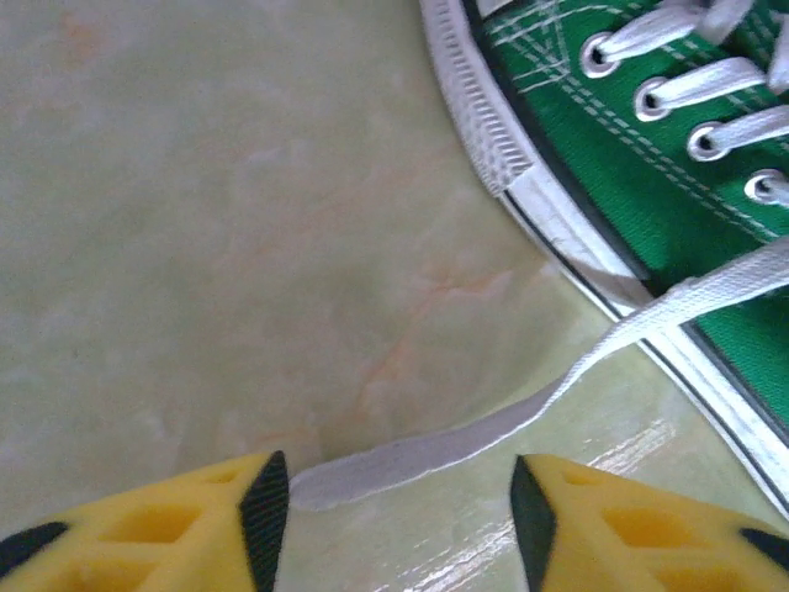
Q: What vertical offset, in the gripper frame, lies between the small green canvas low-top sneaker and the gripper's approach axis?
A: up: 51 mm
Q: What is the remaining forward travel for the fingers to reach the small green canvas low-top sneaker?
A: approx. 57 mm
Q: How far to the left or right of where the gripper is pointing is the small green canvas low-top sneaker?
A: right: 54 mm
